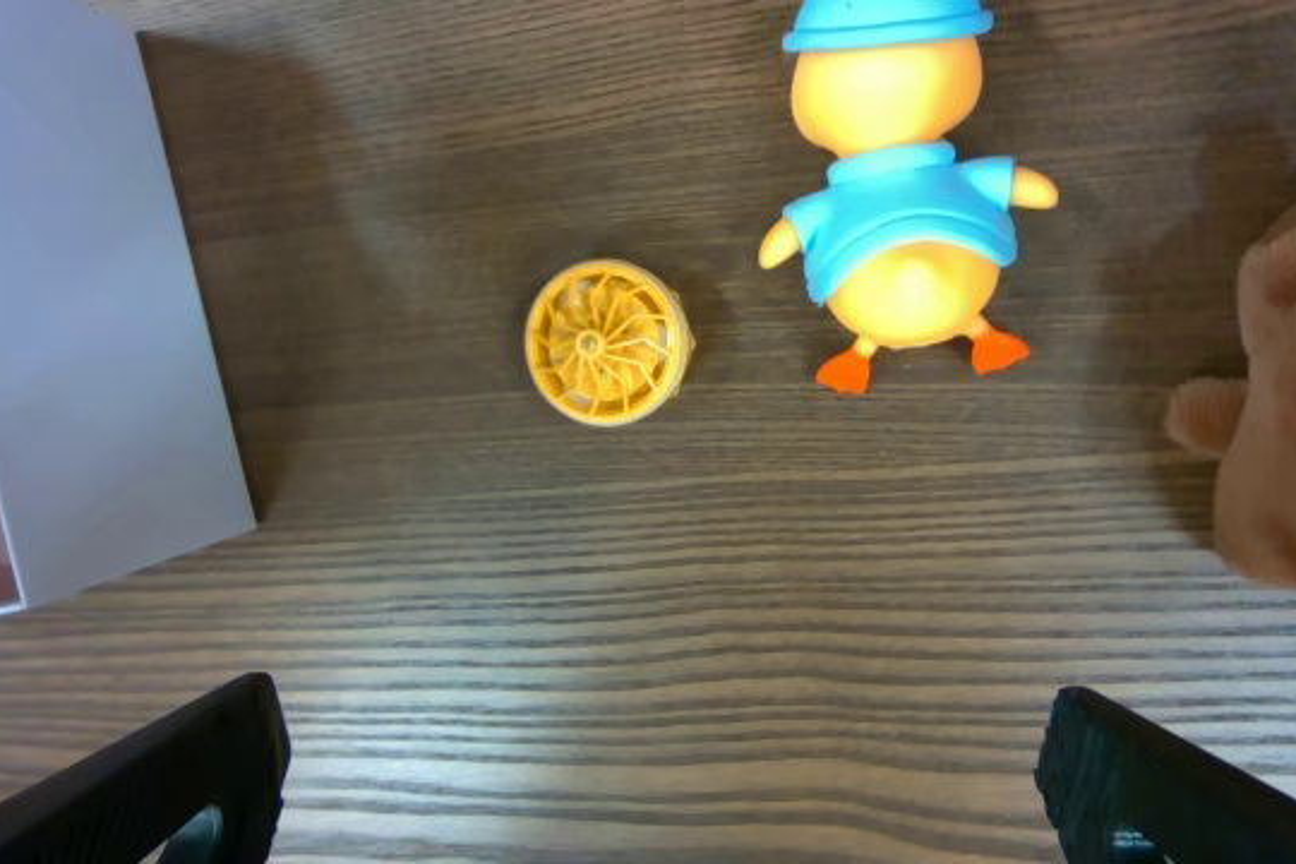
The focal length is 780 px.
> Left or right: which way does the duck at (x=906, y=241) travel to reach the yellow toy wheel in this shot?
left
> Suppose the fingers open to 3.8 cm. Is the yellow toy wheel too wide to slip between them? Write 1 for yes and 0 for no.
1
